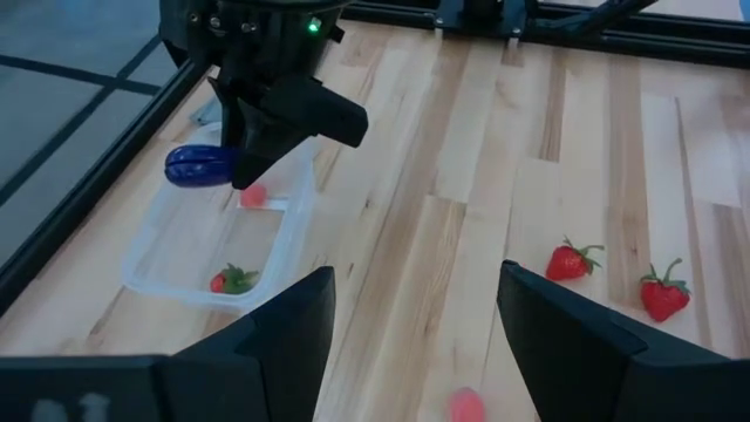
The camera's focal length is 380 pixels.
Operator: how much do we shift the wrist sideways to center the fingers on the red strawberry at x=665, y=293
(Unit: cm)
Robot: 22.7 centimeters right
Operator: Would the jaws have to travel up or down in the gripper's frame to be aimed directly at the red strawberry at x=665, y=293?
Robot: down
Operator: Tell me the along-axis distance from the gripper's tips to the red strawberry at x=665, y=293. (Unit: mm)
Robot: 176 millimeters
